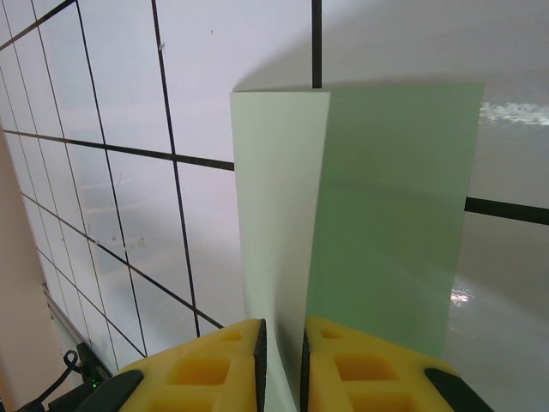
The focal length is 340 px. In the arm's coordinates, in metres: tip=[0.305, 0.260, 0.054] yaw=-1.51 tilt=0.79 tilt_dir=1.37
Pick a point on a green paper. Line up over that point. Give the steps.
Green paper: at (399, 148)
Spot straight below the gripper: (360, 281)
Offset right in the image ≈ 0.012 m
Offset up in the image ≈ 0.047 m
Image right, in the arm's axes = (cos(yaw), sin(yaw)) = (cos(-1.51), sin(-1.51)) = (0.061, -0.998)
Image up, in the arm's axes = (-sin(yaw), cos(yaw)) = (0.998, 0.061)
Move = offset right * image right + offset up * image up = 0.012 * (0.061, -0.998) + 0.047 * (0.998, 0.061) = (0.048, -0.009) m
New position = tip + move = (0.305, 0.260) + (0.048, -0.009) = (0.353, 0.251) m
Length of the move = sqrt(0.048^2 + (-0.009)^2) = 0.049 m
Already lined up (within 0.02 m)? 0.049 >= 0.02, so no
